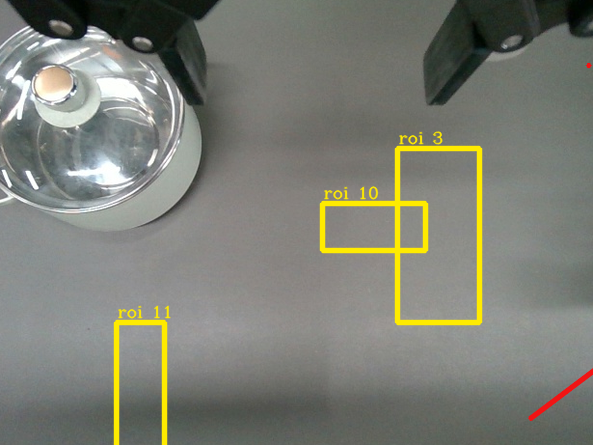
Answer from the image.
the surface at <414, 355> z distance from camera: 54.9 cm
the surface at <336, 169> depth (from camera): 58.7 cm
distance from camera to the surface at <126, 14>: 9.5 cm
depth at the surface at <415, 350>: 55.0 cm
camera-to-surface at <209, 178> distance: 57.0 cm
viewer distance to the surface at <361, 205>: 58.0 cm
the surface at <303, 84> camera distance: 60.7 cm
